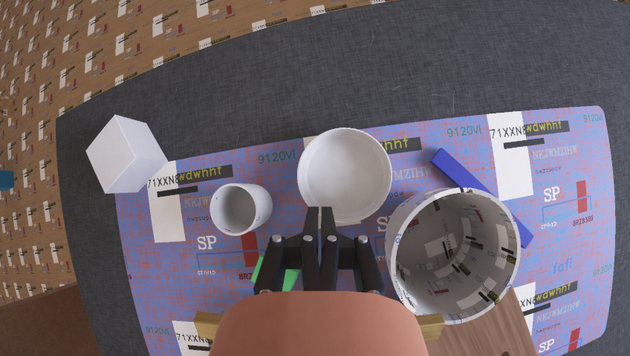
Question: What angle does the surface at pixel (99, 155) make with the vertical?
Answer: 90°

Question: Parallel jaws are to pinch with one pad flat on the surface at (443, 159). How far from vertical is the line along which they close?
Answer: 0°

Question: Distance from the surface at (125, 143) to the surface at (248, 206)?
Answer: 5 in

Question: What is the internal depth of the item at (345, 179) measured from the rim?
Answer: 1 in

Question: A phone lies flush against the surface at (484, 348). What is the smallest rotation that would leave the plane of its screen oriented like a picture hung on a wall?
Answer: 90°

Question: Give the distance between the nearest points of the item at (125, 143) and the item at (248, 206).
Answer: 3 in

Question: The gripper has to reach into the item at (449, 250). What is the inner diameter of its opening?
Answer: 3 in

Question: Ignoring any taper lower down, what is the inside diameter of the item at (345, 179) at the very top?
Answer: 3 in

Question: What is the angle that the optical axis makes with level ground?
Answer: 83°

